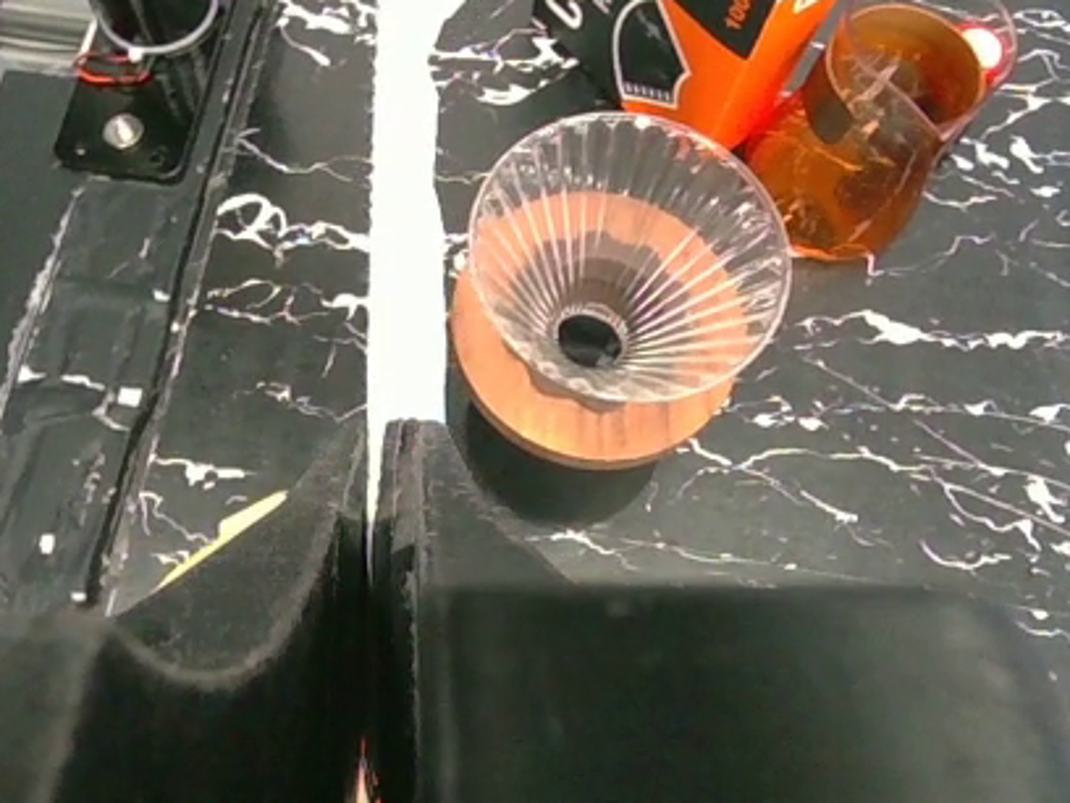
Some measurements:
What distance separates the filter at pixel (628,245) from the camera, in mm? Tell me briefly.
Along the camera's viewing axis, the filter at pixel (628,245) is 361 millimeters out.

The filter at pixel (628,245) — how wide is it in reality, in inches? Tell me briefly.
Measured across, the filter at pixel (628,245) comes to 4.0 inches.

